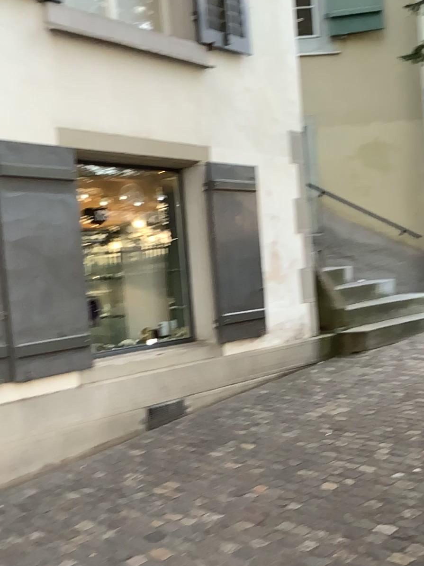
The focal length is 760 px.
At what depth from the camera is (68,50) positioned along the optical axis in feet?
16.4

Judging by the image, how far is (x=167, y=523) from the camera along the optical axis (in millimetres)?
3677

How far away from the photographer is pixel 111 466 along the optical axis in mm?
4600

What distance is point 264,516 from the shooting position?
363 centimetres

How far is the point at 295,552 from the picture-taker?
10.6 ft

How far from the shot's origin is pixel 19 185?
4643mm

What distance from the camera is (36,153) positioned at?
475 centimetres

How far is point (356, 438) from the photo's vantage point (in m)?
4.63

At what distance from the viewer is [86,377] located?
4.99m
